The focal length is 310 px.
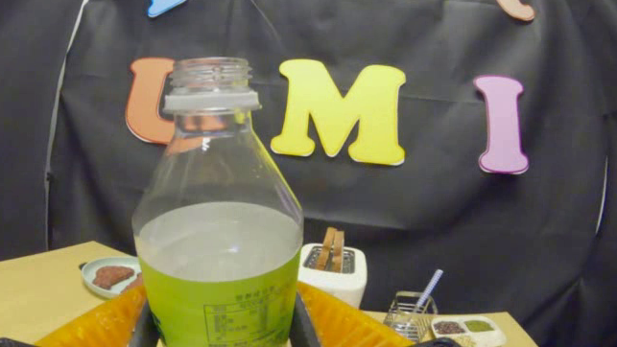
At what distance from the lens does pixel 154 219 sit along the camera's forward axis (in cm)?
9.2

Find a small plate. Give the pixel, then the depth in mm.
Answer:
[109,277], 504 mm

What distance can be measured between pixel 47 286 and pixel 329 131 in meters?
0.74

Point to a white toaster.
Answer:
(334,268)

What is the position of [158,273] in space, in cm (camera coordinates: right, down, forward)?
(-4.8, 3.9, 8.9)

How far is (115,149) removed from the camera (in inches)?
28.08

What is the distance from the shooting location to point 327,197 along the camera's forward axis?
2.321ft

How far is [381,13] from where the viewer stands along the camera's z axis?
0.72 meters

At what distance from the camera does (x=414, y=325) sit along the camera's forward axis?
48.4cm

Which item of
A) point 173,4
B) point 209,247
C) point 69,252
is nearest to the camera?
point 209,247

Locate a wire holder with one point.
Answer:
[410, 313]

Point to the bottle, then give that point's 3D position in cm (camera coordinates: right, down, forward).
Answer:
(219, 261), at (-2.6, 3.1, 8.9)

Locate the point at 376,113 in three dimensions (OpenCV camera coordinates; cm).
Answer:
(16.7, -15.8, 71.1)

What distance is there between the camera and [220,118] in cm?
9.8

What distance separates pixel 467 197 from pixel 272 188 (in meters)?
0.71

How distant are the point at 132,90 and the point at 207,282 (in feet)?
2.79

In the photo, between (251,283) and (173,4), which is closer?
(251,283)

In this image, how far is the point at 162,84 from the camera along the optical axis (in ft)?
2.42

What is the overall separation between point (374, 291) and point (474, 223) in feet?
1.00

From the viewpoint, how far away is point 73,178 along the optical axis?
73.4 cm

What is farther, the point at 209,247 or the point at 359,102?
the point at 359,102
